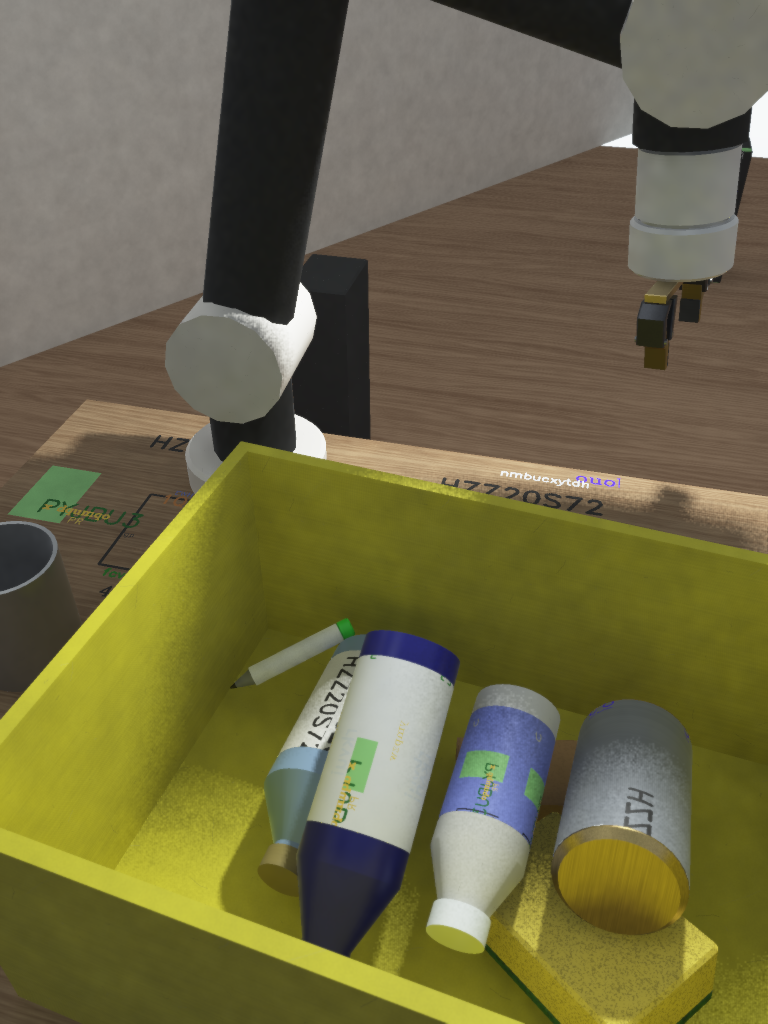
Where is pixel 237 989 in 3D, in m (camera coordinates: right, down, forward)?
(-0.060, 0.195, 0.366)

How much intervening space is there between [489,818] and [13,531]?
0.404 m

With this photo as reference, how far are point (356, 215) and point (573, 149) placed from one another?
1432 millimetres

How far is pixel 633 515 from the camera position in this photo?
2.641 feet

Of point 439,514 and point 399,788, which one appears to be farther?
point 439,514

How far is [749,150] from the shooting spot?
9.679 ft

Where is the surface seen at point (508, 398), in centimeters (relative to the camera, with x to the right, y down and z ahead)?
(36.5, -33.3, 263.0)

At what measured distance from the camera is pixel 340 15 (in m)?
0.586

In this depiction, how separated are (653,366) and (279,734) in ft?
1.226

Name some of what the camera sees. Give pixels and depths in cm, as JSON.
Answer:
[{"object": "can", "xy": [627, 820], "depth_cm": 43.3}, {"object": "sponge", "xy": [595, 958], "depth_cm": 44.1}]

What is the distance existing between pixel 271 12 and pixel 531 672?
46.4cm

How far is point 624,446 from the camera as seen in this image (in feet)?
7.993

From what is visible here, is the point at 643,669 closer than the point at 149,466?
Yes

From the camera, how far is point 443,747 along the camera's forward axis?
60.7cm

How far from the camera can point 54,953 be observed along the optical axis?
0.420 metres

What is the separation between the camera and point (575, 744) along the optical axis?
58.1 cm

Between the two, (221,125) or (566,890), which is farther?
(221,125)

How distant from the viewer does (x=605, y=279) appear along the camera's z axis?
3.266m
